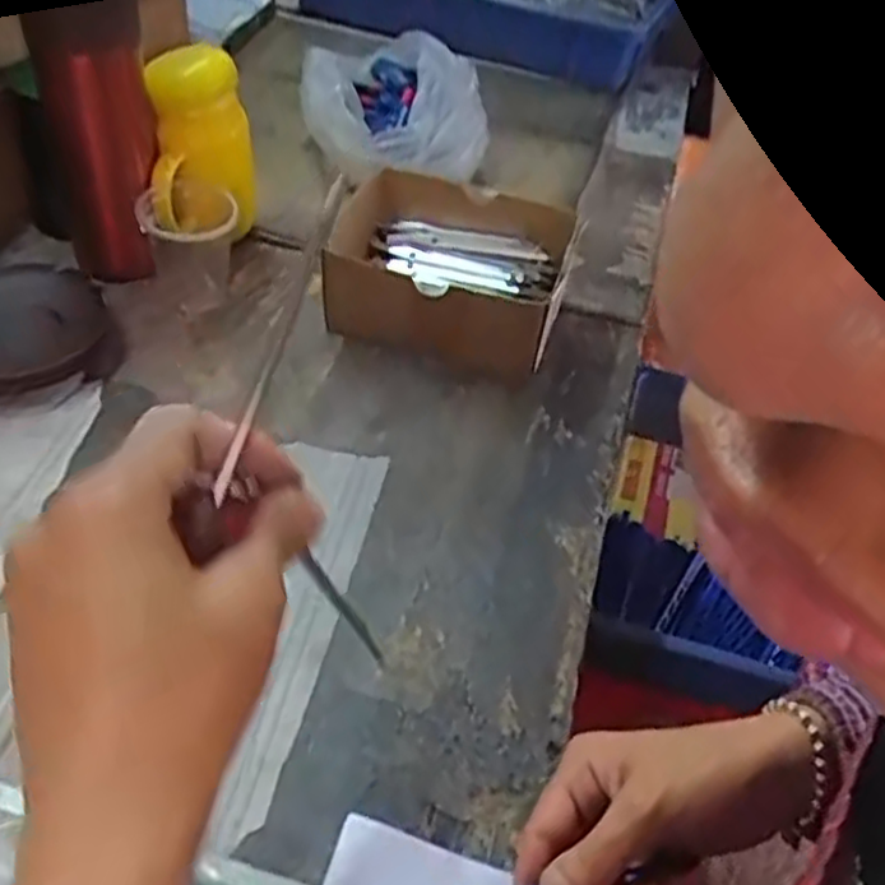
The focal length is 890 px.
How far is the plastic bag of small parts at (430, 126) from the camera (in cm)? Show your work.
Edges: (301, 107), (483, 107)
Real size ≈ 17.0 cm
Size in pixels = 483 - 301 = 182 px
Depth = focal length * real size / size in pixels = 890 * 17.0 / 182 = 83.1 cm
